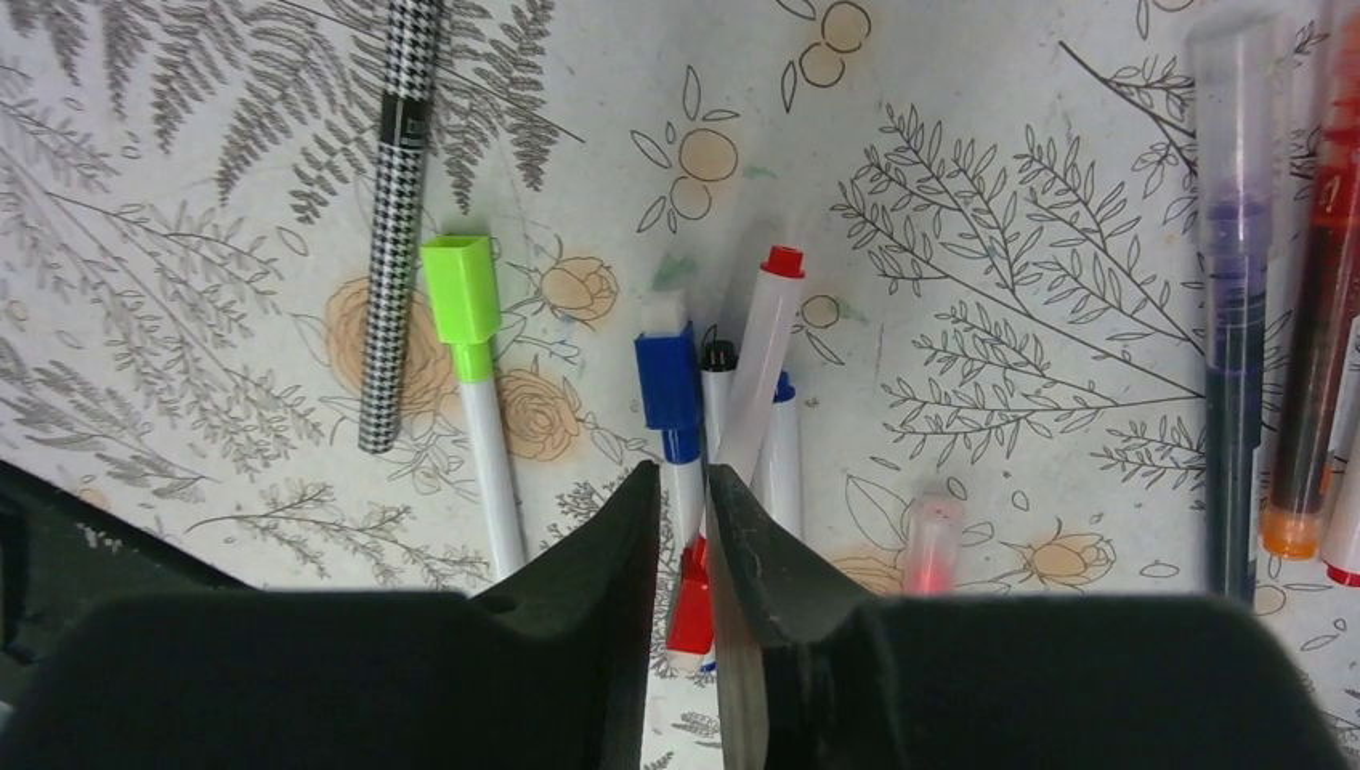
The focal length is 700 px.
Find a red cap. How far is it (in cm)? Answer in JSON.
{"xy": [781, 265], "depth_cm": 14.6}
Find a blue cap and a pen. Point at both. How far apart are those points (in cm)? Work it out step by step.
Blue cap: at (667, 364), depth ≈ 15.9 cm
Pen: at (398, 209), depth ≈ 15.9 cm
Offset across the image ≈ 7.2 cm
Depth offset = 15.9 - 15.9 = 0.0 cm
Distance = √(offset across the image² + depth offset²) = √(7.2² + 0.0²) = 7.2 cm
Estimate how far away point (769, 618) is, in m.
0.068
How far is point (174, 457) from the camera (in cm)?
21.6
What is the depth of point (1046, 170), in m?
0.140
